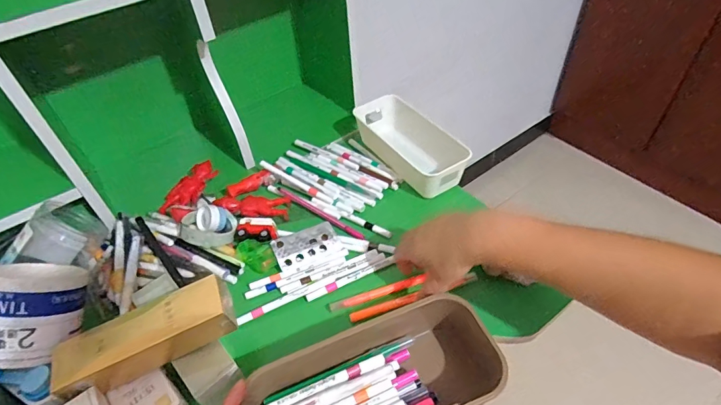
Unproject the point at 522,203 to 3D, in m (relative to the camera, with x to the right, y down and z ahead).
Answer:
(0.600, 0.004, 1.579)

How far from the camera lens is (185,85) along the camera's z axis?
750mm

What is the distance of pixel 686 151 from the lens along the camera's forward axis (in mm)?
1360

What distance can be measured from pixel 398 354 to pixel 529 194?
4.056 ft

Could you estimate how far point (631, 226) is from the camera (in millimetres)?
1539

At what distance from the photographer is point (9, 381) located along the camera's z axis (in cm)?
41.7

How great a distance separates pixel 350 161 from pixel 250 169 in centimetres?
17.2

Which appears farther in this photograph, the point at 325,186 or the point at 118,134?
the point at 118,134

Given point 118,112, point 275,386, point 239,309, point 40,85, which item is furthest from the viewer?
point 118,112

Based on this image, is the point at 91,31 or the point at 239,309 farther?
the point at 91,31

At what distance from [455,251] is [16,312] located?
431 millimetres

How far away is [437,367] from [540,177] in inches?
47.05

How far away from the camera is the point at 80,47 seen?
0.65 metres

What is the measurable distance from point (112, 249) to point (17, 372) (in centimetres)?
17.8

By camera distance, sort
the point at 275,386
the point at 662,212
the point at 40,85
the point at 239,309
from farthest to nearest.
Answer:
1. the point at 662,212
2. the point at 40,85
3. the point at 239,309
4. the point at 275,386

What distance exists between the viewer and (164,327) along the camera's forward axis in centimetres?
42.7

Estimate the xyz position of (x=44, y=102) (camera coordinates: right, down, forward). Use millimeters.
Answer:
(-479, -151, 644)

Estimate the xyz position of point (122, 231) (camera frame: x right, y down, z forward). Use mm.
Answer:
(-326, 41, 585)

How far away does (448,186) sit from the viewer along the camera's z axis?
0.63 metres

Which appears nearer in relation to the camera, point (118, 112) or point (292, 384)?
point (292, 384)

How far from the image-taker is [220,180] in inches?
32.21

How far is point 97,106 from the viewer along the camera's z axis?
2.275 ft

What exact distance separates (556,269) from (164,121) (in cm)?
67.5
